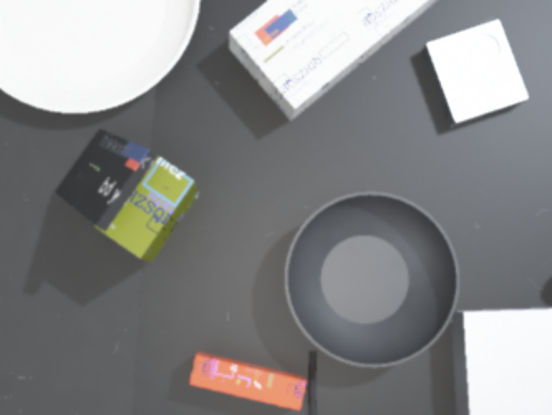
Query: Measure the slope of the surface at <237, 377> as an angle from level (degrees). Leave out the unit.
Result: 0
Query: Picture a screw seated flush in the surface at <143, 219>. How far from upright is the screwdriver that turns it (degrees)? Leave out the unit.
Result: 0
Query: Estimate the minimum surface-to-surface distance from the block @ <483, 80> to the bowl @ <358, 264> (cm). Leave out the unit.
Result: 8.5
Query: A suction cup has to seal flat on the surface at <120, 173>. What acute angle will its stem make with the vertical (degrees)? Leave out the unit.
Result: 56
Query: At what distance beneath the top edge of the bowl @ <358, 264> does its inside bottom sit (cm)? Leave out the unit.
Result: 3.6
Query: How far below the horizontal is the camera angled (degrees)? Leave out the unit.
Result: 83
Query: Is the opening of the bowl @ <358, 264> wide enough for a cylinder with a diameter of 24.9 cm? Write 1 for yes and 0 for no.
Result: 0
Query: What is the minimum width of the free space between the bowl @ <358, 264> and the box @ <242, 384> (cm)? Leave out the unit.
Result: 2.8
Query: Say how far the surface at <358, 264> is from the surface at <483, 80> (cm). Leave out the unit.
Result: 19.2
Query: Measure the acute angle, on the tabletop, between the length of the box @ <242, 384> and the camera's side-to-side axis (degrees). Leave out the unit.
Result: 13
